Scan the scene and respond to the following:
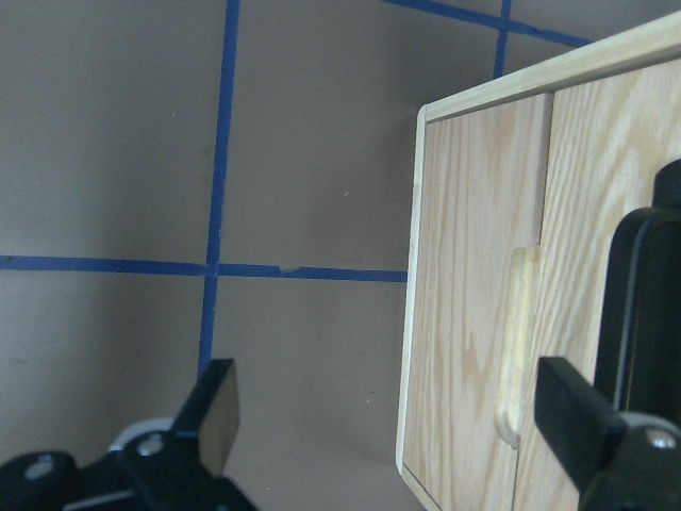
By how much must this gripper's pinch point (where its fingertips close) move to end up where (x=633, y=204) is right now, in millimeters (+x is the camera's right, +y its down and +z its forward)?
(122, -62, 74)

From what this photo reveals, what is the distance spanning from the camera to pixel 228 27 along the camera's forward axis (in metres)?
0.38

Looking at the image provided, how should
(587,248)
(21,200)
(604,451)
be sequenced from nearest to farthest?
(604,451)
(587,248)
(21,200)

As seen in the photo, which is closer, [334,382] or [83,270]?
[83,270]

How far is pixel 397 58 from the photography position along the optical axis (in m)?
0.42

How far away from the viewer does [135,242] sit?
0.38m

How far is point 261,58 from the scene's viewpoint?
0.39m

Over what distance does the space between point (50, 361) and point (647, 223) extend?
0.39 metres

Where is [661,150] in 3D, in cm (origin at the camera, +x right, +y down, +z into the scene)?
(13.9, -4.6, 22.1)

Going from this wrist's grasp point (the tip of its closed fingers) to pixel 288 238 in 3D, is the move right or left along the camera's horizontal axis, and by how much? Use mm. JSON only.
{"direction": "left", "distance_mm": 61}

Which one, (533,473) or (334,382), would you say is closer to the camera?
(533,473)

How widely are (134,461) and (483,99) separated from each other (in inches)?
12.66

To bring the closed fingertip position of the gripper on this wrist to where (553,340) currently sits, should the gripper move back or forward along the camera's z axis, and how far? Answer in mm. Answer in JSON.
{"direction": "forward", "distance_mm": 121}

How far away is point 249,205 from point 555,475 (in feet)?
0.92

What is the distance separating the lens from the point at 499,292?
1.068 feet

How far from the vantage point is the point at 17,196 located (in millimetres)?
347

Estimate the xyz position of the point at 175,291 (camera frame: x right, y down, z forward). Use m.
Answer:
(-0.136, 0.029, 0.388)

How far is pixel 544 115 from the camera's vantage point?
0.945ft

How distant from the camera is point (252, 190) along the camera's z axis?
0.40 metres

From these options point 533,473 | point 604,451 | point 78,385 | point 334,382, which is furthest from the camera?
point 334,382

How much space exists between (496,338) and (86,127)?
0.32 metres

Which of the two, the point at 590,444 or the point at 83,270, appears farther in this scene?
the point at 83,270

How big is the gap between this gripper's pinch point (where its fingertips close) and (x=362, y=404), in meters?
0.31

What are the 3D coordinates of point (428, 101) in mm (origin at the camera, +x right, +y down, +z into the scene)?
(70, -134, 438)

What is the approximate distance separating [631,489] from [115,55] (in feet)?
1.28

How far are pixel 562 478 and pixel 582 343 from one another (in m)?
0.08

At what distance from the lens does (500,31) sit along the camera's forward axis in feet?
1.49
